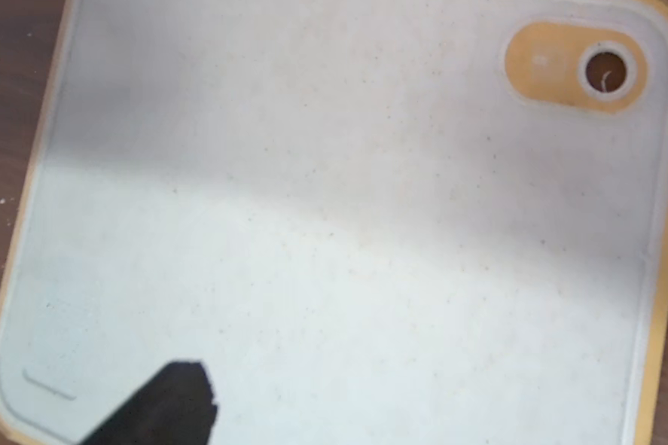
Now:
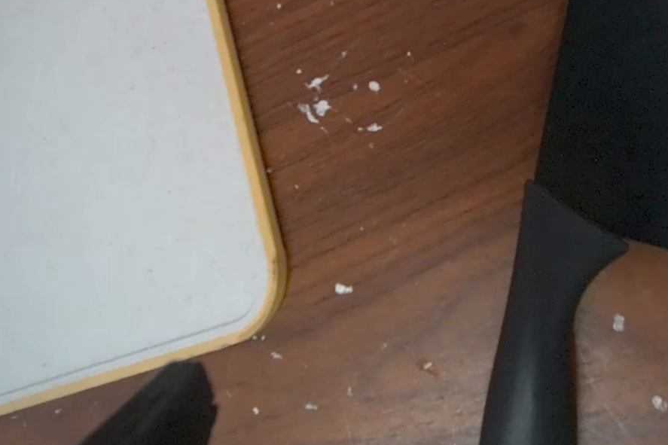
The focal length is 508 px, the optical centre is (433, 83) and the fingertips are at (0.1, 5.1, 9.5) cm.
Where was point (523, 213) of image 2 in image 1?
out of view
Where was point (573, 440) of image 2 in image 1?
out of view
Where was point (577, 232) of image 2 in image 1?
out of view
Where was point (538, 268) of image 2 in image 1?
out of view
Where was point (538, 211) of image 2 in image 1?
out of view
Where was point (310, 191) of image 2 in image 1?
out of view
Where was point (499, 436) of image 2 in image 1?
out of view
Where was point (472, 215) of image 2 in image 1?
out of view
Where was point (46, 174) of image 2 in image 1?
[315, 277]
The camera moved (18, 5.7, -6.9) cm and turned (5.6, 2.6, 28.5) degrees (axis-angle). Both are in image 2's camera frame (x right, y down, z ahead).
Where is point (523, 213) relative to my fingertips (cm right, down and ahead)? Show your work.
Match in image 1: out of view, so can't triangulate
Estimated depth ≈ 17.2 cm
Right of the camera ≈ 3.0 cm
Down from the camera ≈ 4.1 cm
From the fingertips = (right, down, depth) - fingertips = (3.0, 4.1, 17.2) - (0.1, 5.1, 9.5) = (2.9, -1.0, 7.7) cm
Between the fingers? no
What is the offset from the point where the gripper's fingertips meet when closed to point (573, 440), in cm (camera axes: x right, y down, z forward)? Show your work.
Match in image 1: out of view, so can't triangulate
Estimated depth ≈ 16.1 cm
Right of the camera ≈ 4.4 cm
Down from the camera ≈ 10.6 cm
From the fingertips = (right, down, depth) - fingertips = (4.4, 10.6, 16.1) - (0.1, 5.1, 9.5) = (4.3, 5.5, 6.6) cm
Between the fingers? no
